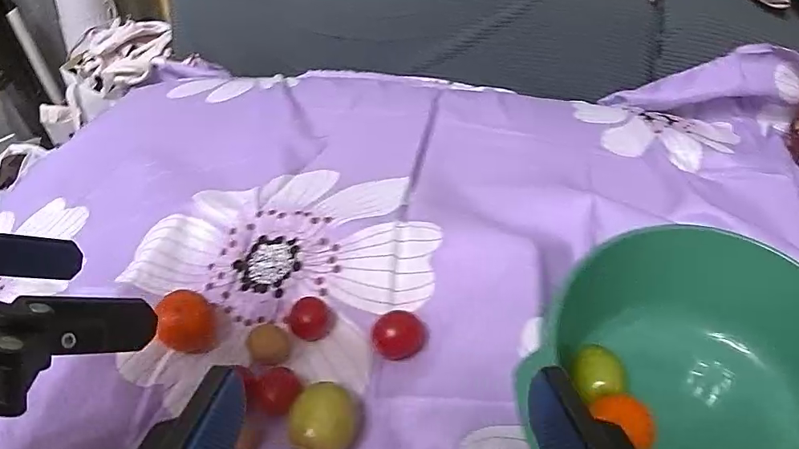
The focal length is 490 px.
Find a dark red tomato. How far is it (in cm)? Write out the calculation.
Location: (396, 333)
Endpoints: (376, 349), (420, 320)
Apparent size = √((420 − 376)² + (349 − 320)²) = 53 px
True size ≈ 3.1 cm
Depth = focal length × true size / apparent size = 490 × 3.1 / 53 = 28.7 cm
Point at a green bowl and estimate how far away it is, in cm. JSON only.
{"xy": [757, 376], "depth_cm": 24.4}
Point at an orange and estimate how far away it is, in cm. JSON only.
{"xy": [619, 409], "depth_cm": 21.3}
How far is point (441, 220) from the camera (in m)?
0.355
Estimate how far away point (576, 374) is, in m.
0.254
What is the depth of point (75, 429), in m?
0.232
